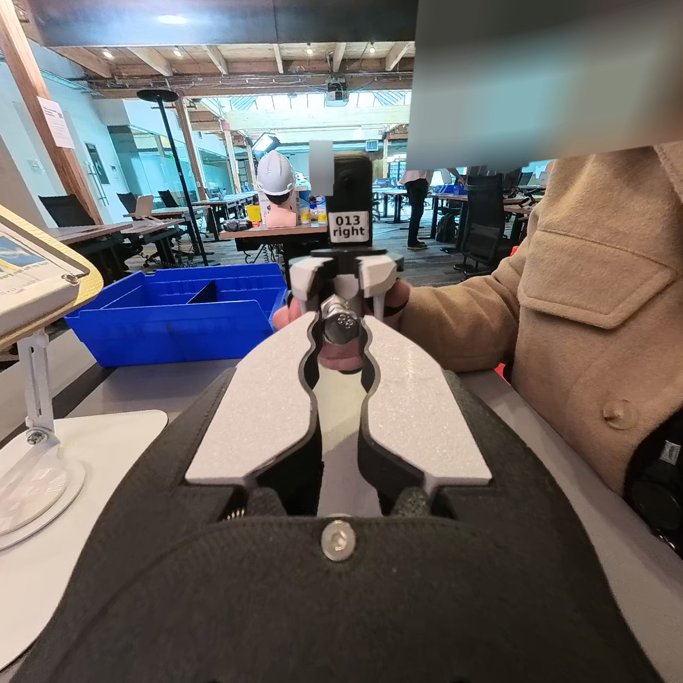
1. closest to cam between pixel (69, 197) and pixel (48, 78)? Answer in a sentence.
Looking at pixel (69, 197) and pixel (48, 78), what sits nearer the lens is pixel (69, 197).
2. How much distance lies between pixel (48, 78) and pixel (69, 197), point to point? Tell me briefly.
Straight-line distance, pixel (48, 78) to pixel (69, 197): 3.55 metres.
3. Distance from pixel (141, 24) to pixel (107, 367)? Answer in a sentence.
The Euclidean distance from pixel (107, 367) to pixel (141, 24) measures 4.62 metres.
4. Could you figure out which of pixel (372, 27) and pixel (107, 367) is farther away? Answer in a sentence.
For pixel (372, 27) versus pixel (107, 367), the deeper object is pixel (372, 27).
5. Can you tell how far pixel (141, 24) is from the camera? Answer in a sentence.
From the lens, pixel (141, 24) is about 3.04 metres away.
